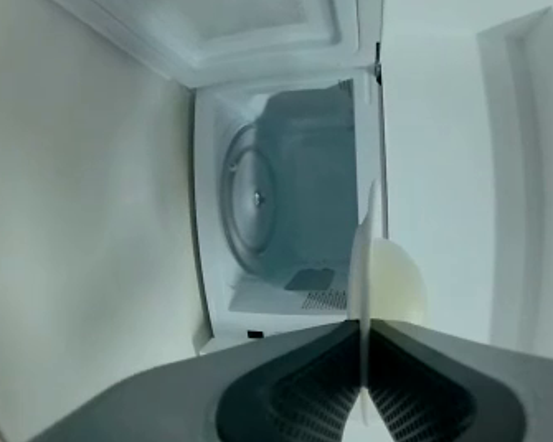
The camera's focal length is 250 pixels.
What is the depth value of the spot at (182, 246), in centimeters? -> That's 33.6 cm.
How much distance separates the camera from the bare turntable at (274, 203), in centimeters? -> Depth: 50.1 cm.
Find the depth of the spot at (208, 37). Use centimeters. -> It's roughly 21.9 cm from the lens.
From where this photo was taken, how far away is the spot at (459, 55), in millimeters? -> 447 mm, roughly.
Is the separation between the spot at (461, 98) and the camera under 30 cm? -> no
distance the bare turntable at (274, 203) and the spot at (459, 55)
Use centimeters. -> About 61.4 cm apart.
